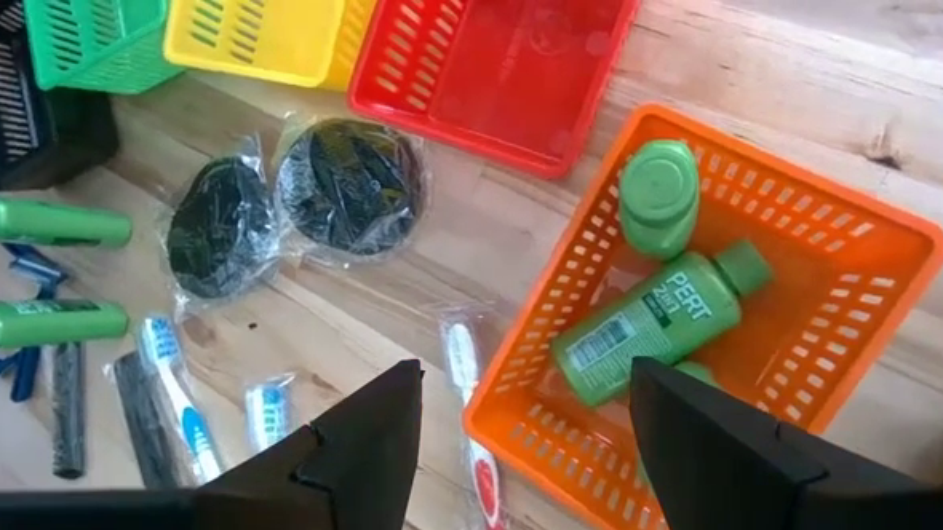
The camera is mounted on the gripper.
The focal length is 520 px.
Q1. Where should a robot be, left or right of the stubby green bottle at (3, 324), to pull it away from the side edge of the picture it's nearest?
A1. right

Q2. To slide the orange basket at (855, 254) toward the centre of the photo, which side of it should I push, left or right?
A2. right

